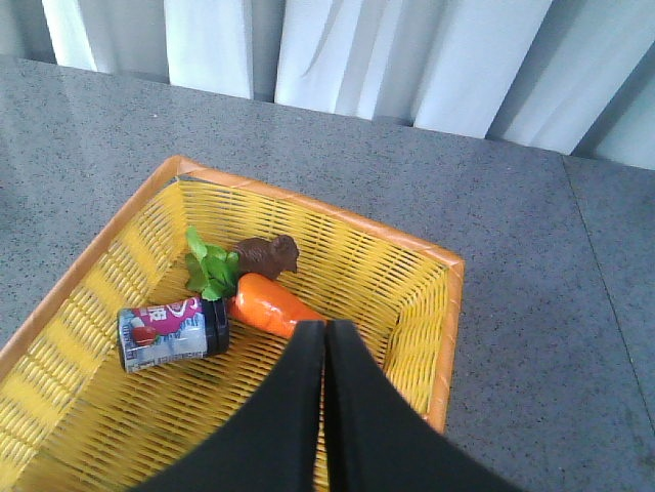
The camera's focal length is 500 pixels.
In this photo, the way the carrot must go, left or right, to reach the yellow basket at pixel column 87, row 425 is left.
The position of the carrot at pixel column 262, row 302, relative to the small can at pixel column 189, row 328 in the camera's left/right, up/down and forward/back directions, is 2.0 inches to the right, 0.6 inches up and 0.8 inches forward.
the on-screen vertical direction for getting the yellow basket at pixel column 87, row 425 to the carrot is up
